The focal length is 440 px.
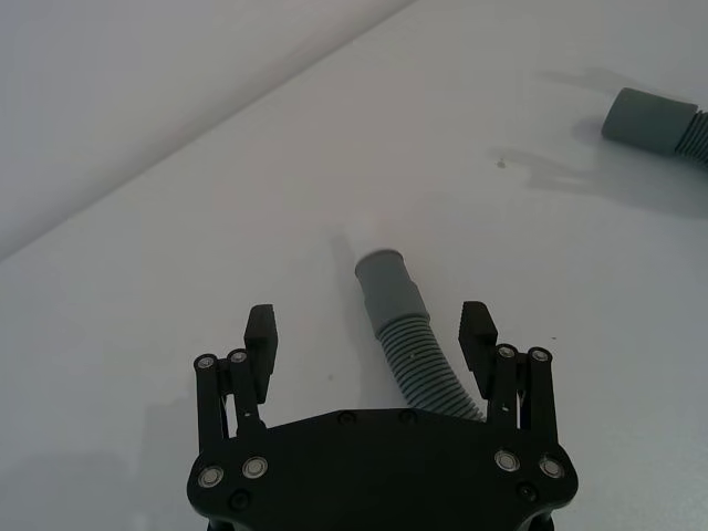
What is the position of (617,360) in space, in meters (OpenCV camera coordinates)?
(0.121, 0.042, 0.197)

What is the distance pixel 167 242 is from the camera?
271 mm

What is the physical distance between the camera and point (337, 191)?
27.8cm

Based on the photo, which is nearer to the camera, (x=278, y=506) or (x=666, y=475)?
(x=278, y=506)

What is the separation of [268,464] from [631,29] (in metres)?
0.378

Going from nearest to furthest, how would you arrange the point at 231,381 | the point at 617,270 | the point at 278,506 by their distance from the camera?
1. the point at 278,506
2. the point at 231,381
3. the point at 617,270

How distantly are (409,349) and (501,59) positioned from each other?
0.833 ft

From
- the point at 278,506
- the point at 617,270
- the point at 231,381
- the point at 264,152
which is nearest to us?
the point at 278,506

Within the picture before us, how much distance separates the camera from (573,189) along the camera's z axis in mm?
250

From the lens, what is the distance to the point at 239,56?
0.342 m

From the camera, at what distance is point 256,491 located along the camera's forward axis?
0.088m

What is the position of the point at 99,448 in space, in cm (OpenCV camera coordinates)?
(-12.3, 8.8, 20.9)

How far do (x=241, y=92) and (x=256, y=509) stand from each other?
1.119ft

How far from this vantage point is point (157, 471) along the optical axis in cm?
19.8

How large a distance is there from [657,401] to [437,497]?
15.2 cm

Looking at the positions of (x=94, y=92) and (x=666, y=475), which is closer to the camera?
(x=666, y=475)

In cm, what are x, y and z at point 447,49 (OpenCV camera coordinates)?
(7.5, -17.2, 34.2)

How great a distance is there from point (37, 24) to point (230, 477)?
271 millimetres

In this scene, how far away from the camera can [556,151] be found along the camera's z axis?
0.878 feet

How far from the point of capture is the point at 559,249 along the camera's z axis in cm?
23.2

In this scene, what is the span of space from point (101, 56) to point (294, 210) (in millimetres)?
153

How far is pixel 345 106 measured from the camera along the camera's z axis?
32.4cm
